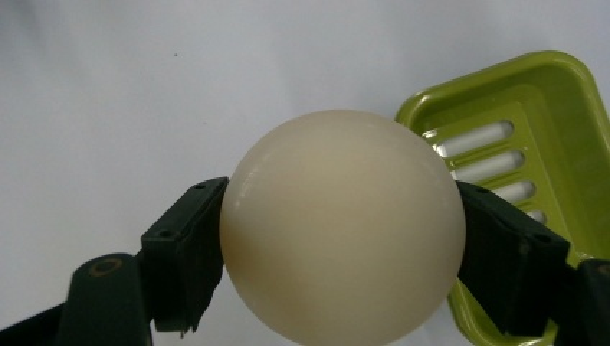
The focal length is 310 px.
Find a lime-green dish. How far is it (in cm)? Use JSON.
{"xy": [530, 98], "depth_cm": 16.3}
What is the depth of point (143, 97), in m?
0.192
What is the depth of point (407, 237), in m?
0.073
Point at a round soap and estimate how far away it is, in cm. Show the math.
Pixel: (344, 228)
Endpoints: (220, 228), (463, 228)
Apparent size = 463 - 220 = 243 px
Real size ≈ 6.1 cm
Depth = focal length * real size / apparent size = 310 * 6.1 / 243 = 7.8 cm
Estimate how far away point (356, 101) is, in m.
0.182
